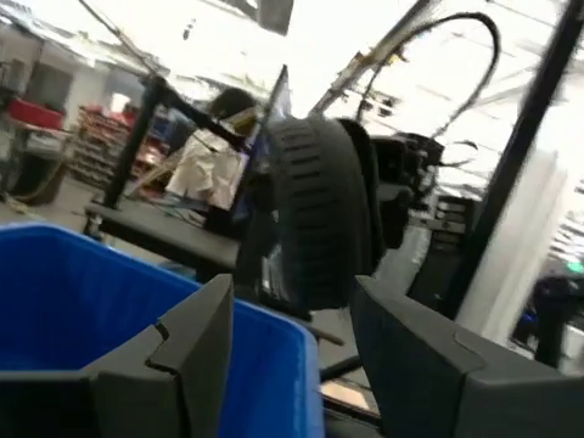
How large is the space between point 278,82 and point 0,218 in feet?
11.077

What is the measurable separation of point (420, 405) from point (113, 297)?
1.840 ft

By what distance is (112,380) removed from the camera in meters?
0.036

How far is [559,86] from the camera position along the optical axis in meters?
0.699

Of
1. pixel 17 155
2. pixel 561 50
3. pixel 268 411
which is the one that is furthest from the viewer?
pixel 17 155

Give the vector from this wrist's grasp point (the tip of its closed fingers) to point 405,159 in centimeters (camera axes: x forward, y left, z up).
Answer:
(29.5, -11.2, 7.9)

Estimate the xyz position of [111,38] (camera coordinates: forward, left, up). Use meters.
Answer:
(4.611, 2.201, 2.201)

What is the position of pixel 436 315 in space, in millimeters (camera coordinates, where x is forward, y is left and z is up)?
(81, -29, -19)

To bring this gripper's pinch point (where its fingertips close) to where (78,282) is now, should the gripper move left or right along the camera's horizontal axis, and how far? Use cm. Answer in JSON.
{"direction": "left", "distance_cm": 31.4}

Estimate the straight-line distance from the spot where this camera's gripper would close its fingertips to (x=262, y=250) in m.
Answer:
0.611

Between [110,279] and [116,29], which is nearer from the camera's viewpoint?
[110,279]

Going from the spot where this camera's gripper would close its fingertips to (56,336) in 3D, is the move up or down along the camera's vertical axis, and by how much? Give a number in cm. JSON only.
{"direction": "down", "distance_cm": 15.6}

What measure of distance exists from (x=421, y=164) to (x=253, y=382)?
363mm

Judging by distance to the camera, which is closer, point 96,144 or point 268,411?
point 268,411

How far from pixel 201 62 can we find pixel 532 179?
366.9 centimetres

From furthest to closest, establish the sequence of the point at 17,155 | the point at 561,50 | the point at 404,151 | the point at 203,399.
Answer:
the point at 17,155 → the point at 561,50 → the point at 404,151 → the point at 203,399

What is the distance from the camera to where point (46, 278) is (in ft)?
1.797

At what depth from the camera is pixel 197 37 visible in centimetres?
458.7

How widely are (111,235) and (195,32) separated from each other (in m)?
4.251

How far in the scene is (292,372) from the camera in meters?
0.476

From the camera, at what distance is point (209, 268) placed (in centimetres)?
101.8

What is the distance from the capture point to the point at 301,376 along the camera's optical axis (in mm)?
436

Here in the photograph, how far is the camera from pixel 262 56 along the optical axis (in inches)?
179.93

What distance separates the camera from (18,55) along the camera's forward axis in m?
4.252

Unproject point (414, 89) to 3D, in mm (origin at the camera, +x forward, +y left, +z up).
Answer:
(4416, -1318, 1409)

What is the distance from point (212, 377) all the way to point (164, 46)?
523.9 cm

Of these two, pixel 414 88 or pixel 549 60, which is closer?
pixel 549 60
